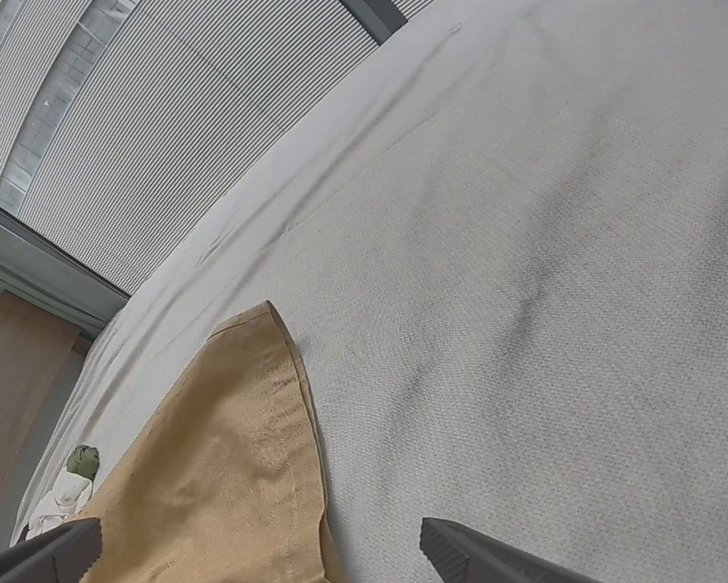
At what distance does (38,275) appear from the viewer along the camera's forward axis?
0.924m

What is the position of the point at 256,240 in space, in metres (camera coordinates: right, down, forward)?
(-0.153, -0.078, 0.487)

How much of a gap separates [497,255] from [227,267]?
0.407m

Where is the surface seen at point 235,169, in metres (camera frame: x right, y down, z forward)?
(-0.408, -0.423, 1.091)

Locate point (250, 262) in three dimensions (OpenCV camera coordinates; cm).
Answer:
(-14.8, -4.1, 44.3)

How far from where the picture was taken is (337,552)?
0.452 feet

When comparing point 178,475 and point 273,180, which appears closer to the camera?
point 178,475

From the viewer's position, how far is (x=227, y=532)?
0.180 metres

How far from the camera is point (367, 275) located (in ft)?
0.890

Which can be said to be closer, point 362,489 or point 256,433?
point 362,489

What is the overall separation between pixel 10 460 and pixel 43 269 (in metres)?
0.726

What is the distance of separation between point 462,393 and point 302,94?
3.686 ft

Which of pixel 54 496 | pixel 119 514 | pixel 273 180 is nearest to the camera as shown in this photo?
pixel 119 514

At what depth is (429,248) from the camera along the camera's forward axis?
0.247m

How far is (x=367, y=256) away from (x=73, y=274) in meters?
1.314

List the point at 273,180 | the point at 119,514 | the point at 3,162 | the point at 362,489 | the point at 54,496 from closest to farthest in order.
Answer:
1. the point at 362,489
2. the point at 119,514
3. the point at 54,496
4. the point at 273,180
5. the point at 3,162

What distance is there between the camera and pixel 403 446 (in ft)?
0.530

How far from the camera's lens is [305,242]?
0.381 meters

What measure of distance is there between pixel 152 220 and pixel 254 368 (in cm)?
112.5

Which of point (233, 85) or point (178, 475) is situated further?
point (233, 85)

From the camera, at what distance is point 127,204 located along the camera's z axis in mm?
1039

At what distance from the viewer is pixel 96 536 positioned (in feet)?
0.195

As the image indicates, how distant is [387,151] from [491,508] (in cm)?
36.2
